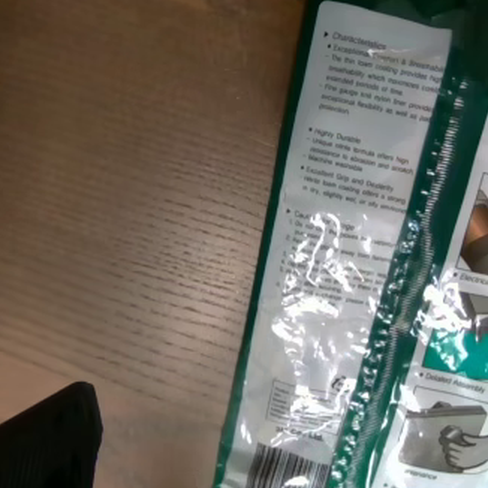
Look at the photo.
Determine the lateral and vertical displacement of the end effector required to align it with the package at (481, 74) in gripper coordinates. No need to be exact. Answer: Move the gripper 0.07 m to the right and 0.05 m up.
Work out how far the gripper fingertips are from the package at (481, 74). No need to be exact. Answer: About 0.14 m.
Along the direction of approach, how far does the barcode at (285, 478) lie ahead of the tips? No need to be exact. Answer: Estimated 0.08 m.
